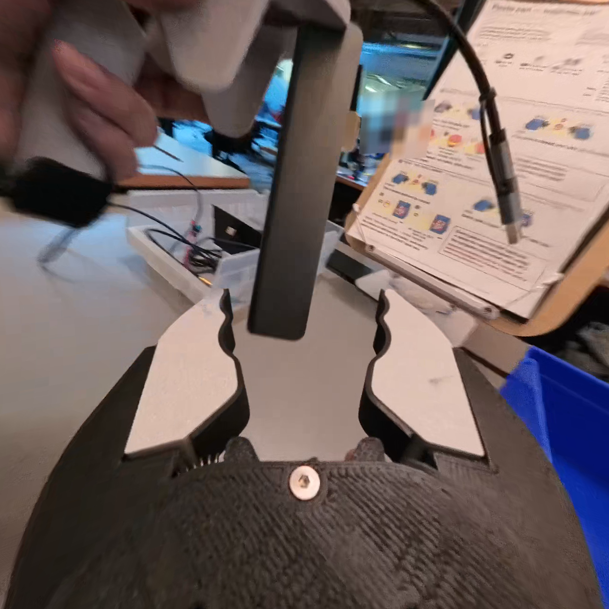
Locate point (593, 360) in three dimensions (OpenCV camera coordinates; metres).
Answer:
(2.178, 0.422, 1.925)

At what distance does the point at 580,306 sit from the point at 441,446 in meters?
2.087

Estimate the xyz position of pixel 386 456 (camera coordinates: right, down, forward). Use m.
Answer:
(0.023, 0.043, 0.072)

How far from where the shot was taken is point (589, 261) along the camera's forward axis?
1.058ft

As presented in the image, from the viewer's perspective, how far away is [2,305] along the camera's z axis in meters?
0.282

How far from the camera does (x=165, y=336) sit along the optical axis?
9.2cm

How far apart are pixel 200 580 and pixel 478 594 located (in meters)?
0.042

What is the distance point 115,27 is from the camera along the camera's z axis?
10.0 cm

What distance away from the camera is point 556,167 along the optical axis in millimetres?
343

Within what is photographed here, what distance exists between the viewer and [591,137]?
0.333m

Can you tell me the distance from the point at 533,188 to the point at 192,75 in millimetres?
446

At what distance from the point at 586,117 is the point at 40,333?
710 millimetres

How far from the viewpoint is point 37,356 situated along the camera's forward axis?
0.248 m

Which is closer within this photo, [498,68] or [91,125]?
[91,125]

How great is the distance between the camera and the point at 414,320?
0.331 feet

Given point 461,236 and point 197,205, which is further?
point 197,205

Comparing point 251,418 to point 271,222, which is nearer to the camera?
point 271,222

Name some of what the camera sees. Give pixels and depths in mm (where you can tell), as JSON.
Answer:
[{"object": "clear plastic box", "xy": [211, 260]}, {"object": "picture sheet", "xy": [487, 184]}, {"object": "grey table", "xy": [66, 329], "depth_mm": 278}, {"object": "blue bin", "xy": [566, 415], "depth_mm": 300}]
